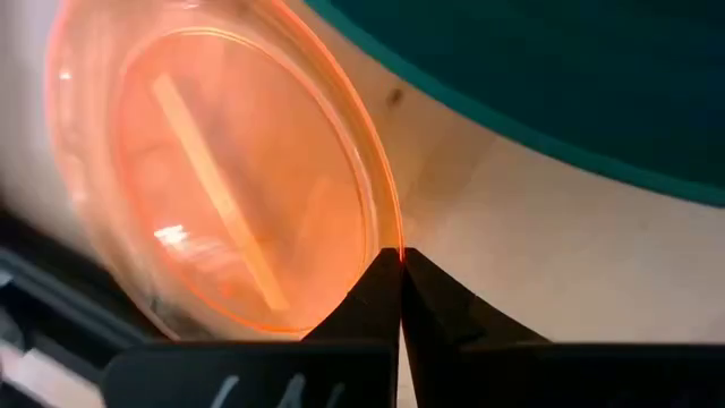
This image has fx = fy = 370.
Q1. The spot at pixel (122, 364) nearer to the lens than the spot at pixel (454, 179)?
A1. yes

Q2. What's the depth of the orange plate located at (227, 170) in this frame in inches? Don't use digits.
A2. six inches

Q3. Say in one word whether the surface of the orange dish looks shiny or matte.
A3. Shiny

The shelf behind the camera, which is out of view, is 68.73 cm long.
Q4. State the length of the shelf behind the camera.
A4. 68.73 cm

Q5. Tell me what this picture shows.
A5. A close-up view past a dark gripper shows a translucent orange dish and part of a teal round object on a pale surface.

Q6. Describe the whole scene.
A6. A translucent orange dish lies on the left of a pale, wood-like surface, with a large teal round object cut off at the upper right. Black gripper fingers reach in from the bottom, with white marks on the left part. More dark items are blurred at the lower left edge.

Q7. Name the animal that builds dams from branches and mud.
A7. The beaver

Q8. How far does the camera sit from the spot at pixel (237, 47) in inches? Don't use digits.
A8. five inches

